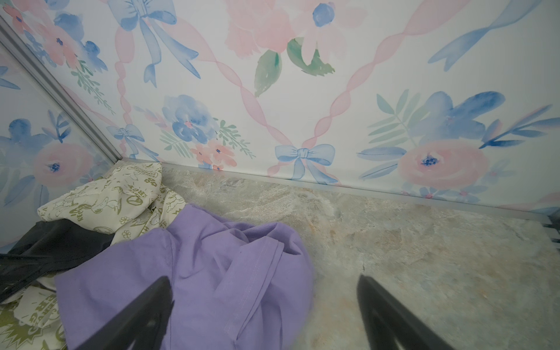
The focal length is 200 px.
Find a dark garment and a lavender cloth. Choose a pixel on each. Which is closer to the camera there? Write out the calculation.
Dark garment: at (67, 244), depth ≈ 37.2 cm
Lavender cloth: at (238, 269), depth ≈ 31.6 cm
Comparison: 31.6 < 37.2
Closer: lavender cloth
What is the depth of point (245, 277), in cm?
30.8
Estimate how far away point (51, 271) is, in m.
0.330
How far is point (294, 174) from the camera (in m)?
0.535
